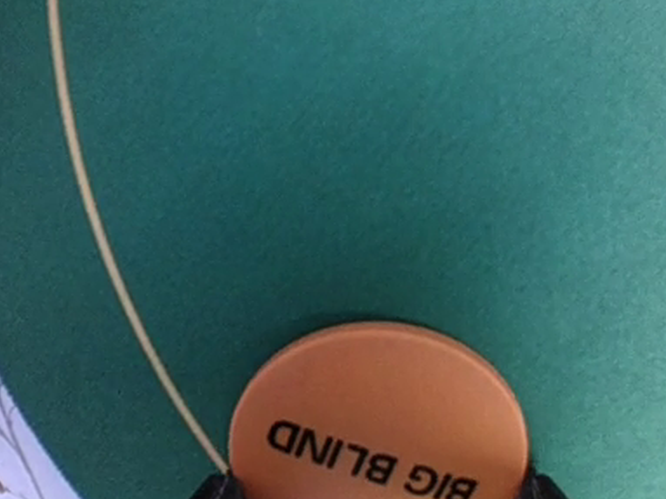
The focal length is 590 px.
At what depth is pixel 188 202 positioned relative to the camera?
88 mm

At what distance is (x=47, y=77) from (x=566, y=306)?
89 mm

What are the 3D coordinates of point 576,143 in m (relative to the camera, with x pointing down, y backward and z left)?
(-0.015, -0.077, -0.034)

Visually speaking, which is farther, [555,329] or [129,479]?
[129,479]

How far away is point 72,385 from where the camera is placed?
0.10 metres

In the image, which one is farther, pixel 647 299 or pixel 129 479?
pixel 129 479

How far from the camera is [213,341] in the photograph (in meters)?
0.09

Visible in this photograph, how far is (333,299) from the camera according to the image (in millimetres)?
89

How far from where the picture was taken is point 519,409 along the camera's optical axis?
87mm

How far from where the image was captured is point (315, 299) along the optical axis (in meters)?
0.09

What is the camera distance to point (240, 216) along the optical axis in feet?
0.29

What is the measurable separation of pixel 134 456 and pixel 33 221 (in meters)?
0.05

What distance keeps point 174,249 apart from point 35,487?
72mm

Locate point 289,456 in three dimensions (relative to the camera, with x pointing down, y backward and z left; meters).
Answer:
(0.033, -0.092, 0.007)

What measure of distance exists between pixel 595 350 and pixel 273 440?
0.173ft

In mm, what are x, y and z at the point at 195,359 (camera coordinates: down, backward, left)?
(18, -95, 23)

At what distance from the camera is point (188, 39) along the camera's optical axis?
81mm

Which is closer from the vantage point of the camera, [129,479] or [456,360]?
[456,360]

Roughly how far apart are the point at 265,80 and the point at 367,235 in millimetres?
27

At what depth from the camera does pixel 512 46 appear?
0.245ft

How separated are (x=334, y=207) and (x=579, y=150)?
36 millimetres
